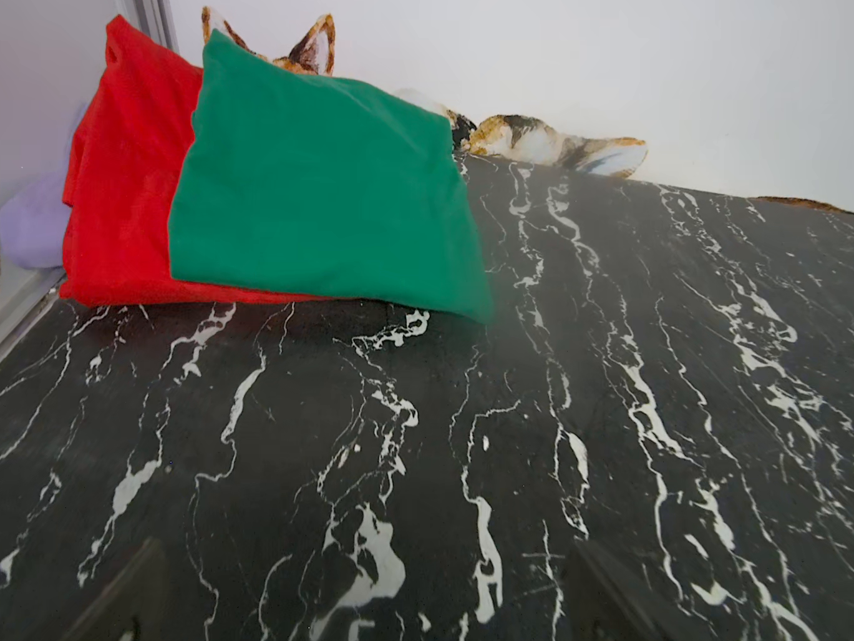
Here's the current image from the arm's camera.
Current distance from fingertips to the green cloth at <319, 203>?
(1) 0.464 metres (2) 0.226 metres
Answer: 2
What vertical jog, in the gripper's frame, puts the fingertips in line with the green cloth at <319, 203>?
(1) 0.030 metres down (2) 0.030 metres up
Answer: 2
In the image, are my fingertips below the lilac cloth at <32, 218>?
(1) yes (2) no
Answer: 1
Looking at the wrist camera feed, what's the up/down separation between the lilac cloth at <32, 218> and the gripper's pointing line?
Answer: 0.018 metres up
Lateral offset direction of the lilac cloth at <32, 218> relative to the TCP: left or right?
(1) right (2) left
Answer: 2
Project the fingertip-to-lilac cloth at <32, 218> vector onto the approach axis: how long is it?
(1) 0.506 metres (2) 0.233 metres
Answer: 2
